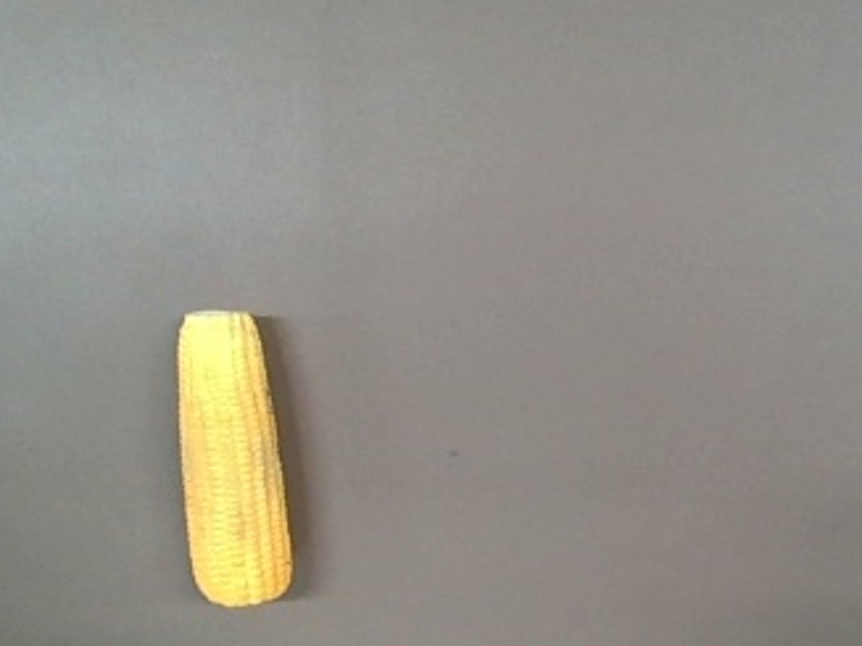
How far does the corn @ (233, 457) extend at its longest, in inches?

The object referred to as the corn @ (233, 457) is roughly 6.0 inches long.

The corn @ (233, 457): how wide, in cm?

Width-wise, the corn @ (233, 457) comes in at 5.0 centimetres.

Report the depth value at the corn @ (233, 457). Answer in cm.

Measured from the camera, the corn @ (233, 457) is 51.5 centimetres away.

